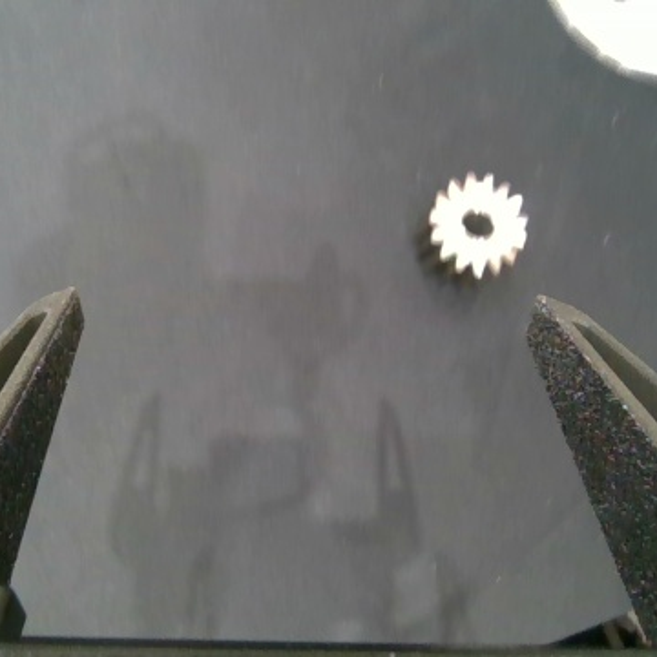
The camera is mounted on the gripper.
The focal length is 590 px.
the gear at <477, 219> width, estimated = 4 cm
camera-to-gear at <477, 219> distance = 26 cm
